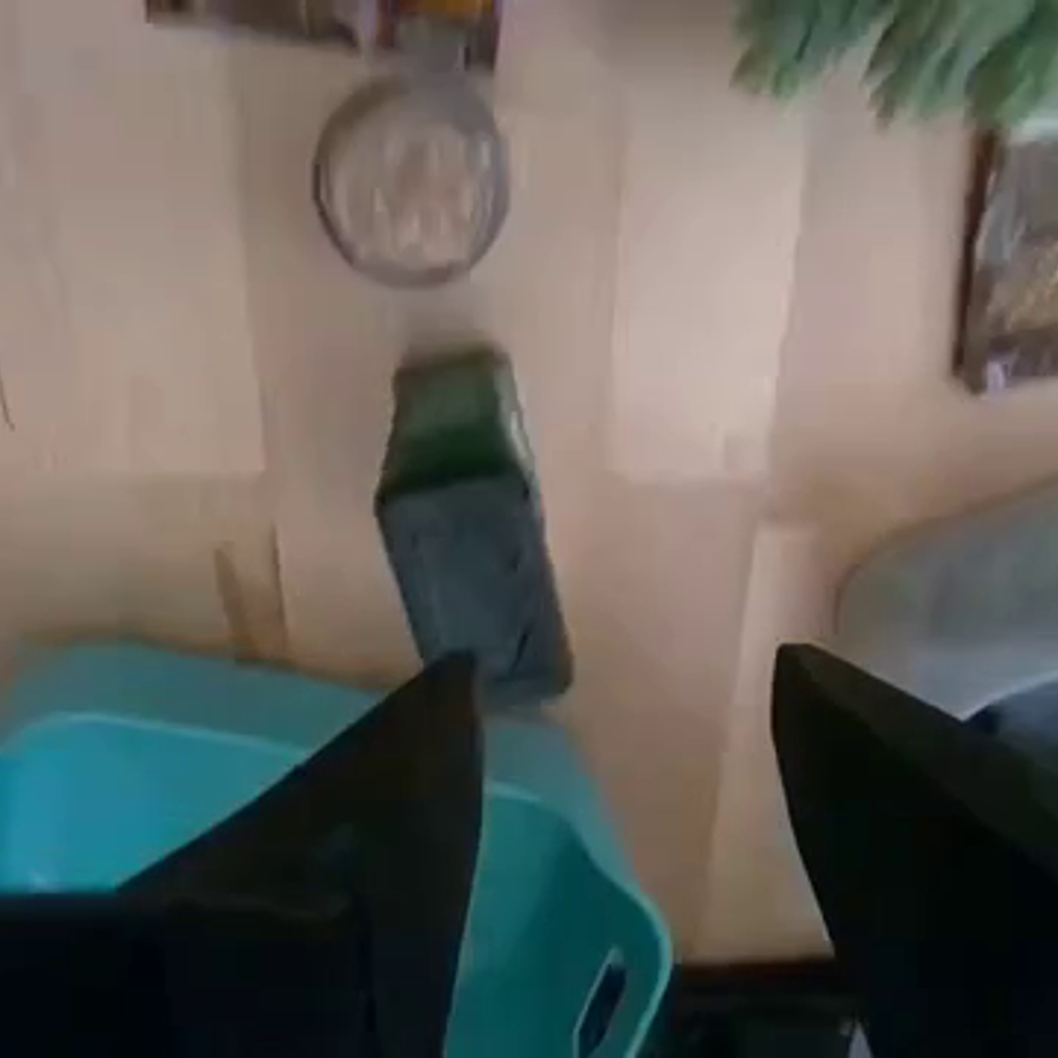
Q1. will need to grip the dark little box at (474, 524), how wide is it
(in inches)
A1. 1.3 in

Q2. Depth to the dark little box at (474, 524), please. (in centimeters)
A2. 18.8 cm

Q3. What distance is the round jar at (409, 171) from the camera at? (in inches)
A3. 7.0 in

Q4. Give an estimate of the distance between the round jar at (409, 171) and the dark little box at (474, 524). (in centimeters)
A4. 6.7 cm

